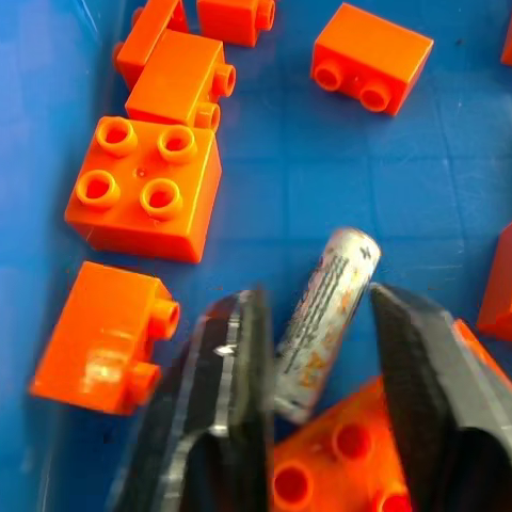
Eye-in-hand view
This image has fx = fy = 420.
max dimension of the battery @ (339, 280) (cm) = 4.9
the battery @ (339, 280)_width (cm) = 1.3
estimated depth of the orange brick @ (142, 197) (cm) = 9.9
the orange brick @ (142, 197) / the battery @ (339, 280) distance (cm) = 5.1
